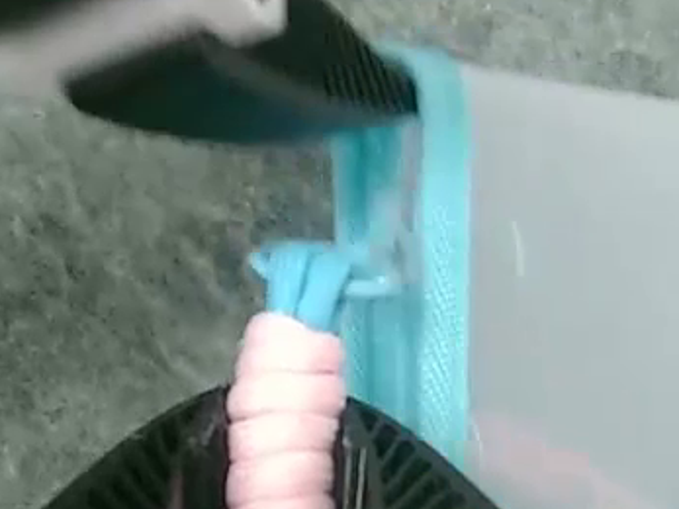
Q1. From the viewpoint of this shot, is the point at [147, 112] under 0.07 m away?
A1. no

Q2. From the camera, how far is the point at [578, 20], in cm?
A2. Along the camera's viewing axis, the point at [578, 20] is 28.6 cm out.

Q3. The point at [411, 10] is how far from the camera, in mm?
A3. From the lens, the point at [411, 10] is about 270 mm away.

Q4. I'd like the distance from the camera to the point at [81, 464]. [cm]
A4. The point at [81, 464] lies at roughly 21.9 cm from the camera.

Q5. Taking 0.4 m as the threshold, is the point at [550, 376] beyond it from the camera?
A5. no

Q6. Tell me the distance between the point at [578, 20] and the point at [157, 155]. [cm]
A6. The vector from the point at [578, 20] to the point at [157, 155] has a length of 14.2 cm.

